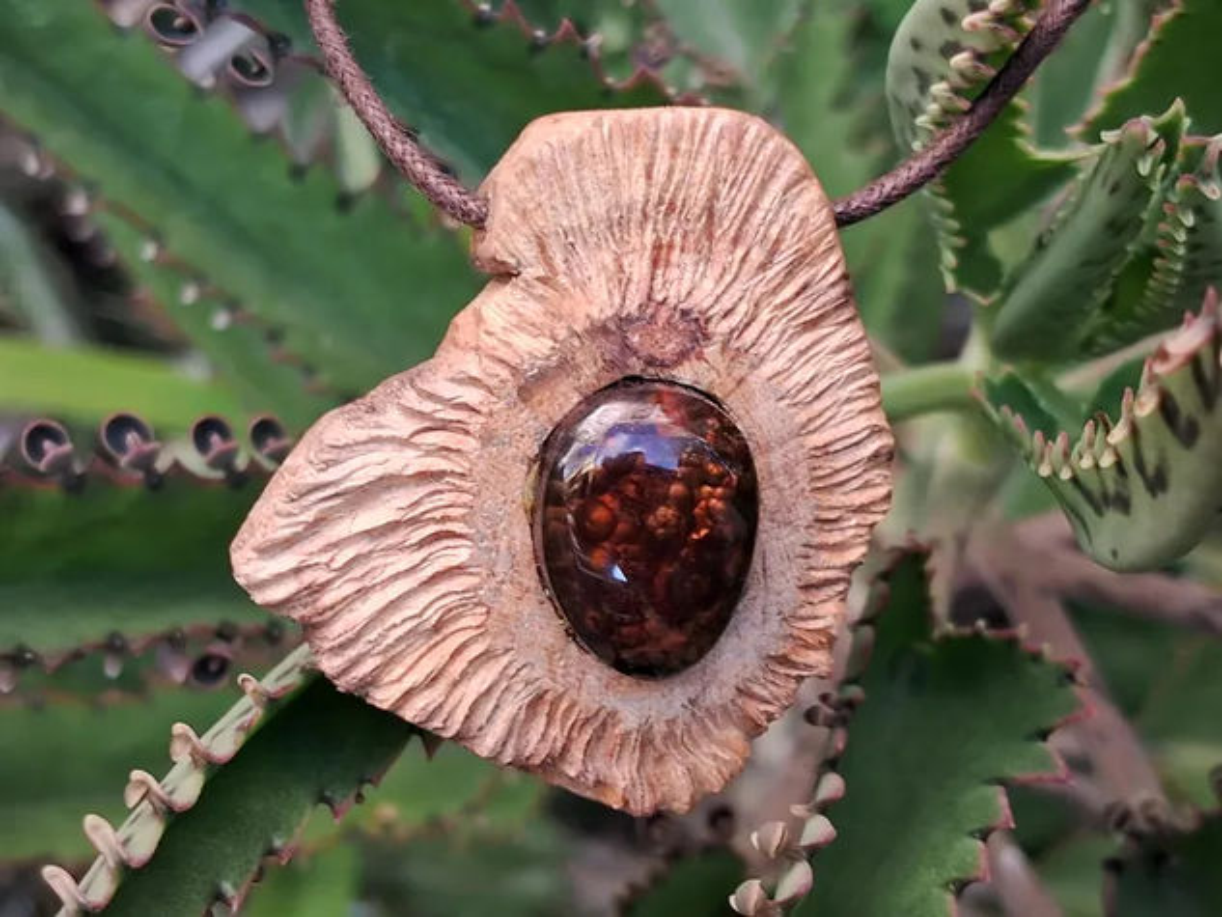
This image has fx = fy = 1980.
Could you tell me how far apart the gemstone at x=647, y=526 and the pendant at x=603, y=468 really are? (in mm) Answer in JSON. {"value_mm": 5}
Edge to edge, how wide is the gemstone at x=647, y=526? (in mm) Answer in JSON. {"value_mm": 15}
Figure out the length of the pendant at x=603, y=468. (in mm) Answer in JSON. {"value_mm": 47}
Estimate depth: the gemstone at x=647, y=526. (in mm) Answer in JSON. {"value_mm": 135}
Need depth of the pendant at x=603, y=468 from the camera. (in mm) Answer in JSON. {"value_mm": 135}
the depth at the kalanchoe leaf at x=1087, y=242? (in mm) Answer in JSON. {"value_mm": 150}
